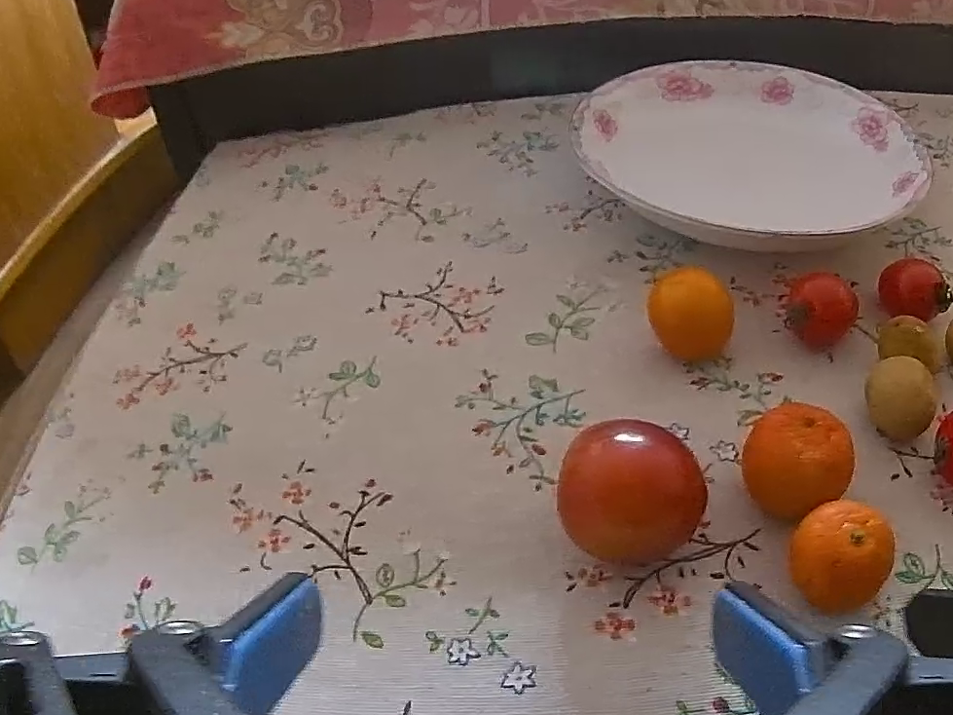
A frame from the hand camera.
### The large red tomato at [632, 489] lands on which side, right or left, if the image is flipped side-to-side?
Left.

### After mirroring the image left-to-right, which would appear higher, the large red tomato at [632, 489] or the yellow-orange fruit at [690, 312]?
The yellow-orange fruit.

